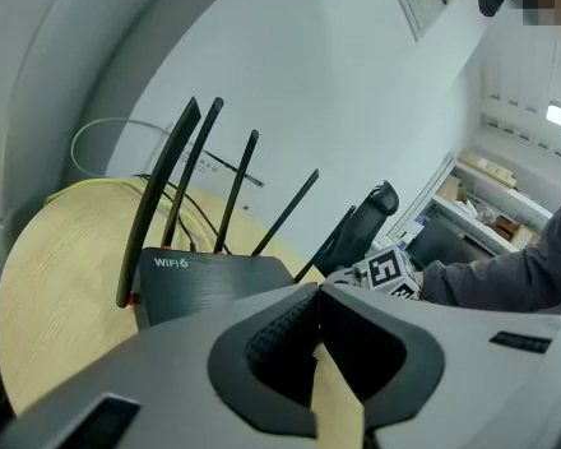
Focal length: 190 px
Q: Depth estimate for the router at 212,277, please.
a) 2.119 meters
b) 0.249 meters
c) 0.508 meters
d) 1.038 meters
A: b) 0.249 meters
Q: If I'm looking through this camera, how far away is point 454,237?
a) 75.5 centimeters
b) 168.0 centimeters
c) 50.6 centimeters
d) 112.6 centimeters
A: d) 112.6 centimeters
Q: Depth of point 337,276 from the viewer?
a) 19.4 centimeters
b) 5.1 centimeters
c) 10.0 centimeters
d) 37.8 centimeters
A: d) 37.8 centimeters
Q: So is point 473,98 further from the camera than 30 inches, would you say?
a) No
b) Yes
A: b) Yes
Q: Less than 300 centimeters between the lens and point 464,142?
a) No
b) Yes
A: b) Yes
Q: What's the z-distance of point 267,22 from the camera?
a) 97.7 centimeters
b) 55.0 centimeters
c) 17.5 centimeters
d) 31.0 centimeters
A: d) 31.0 centimeters
